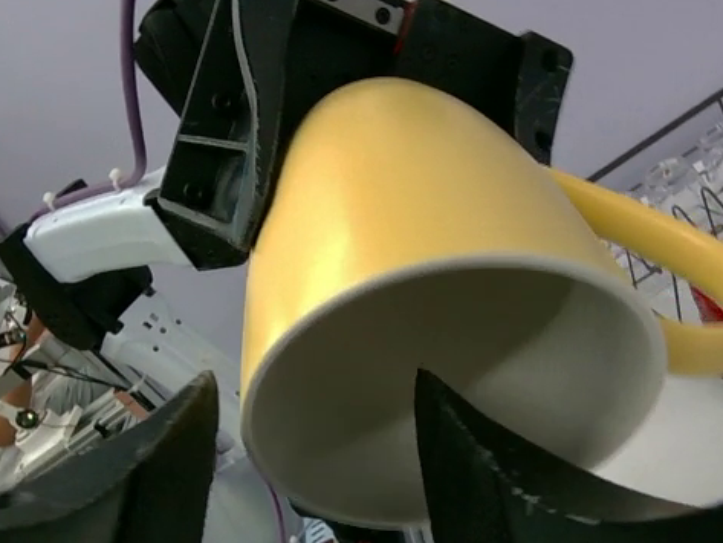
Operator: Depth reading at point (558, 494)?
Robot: Looks like 75 millimetres.
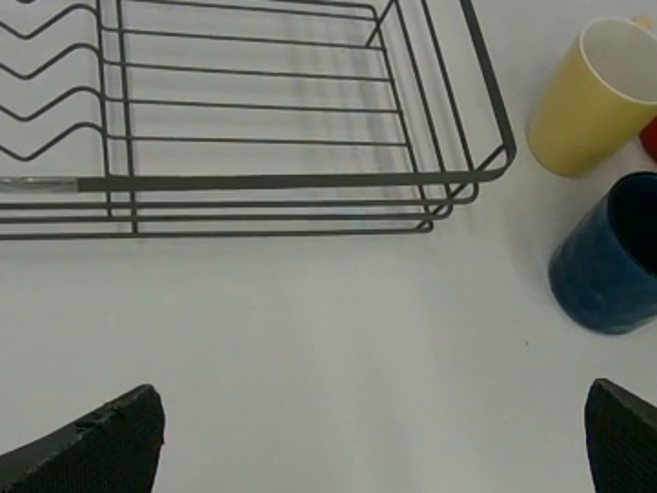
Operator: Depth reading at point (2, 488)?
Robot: Looks like 93 millimetres.
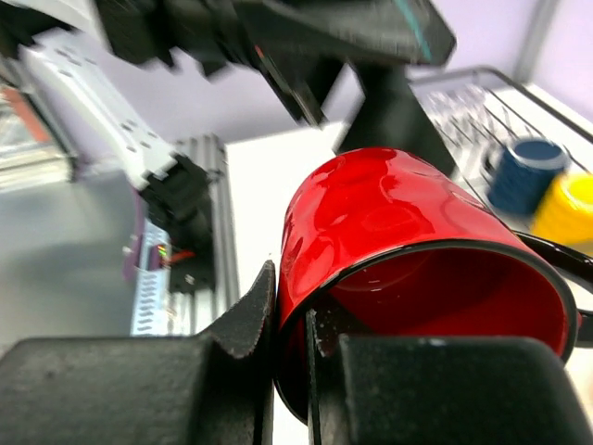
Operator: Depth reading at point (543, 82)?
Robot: Looks like 801 millimetres.
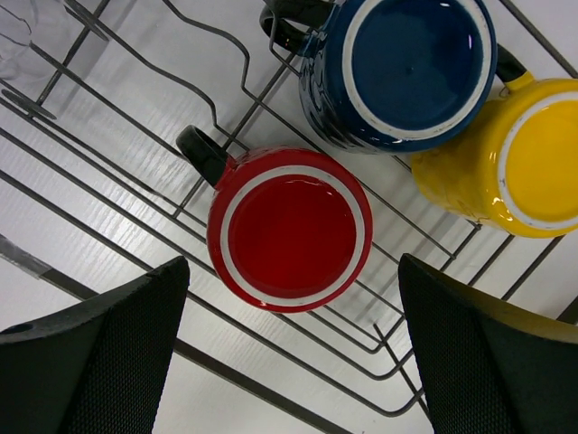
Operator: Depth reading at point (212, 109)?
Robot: Looks like 252 millimetres.
